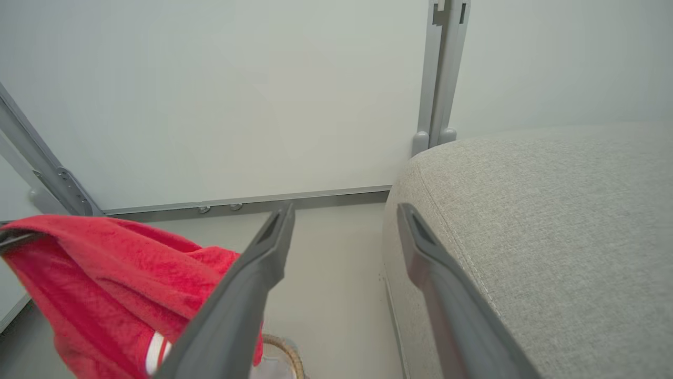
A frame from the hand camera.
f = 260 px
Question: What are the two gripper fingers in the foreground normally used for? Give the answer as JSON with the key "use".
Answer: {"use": "grasping and holding objects"}

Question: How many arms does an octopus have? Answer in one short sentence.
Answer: An octopus has eight arms.

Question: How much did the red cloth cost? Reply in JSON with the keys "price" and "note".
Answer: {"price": null, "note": "The photo does not show what the cloth cost, so I can't tell."}

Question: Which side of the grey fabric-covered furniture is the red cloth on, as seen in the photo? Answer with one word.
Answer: Left

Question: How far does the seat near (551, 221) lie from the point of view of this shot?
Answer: About 0.226 m.

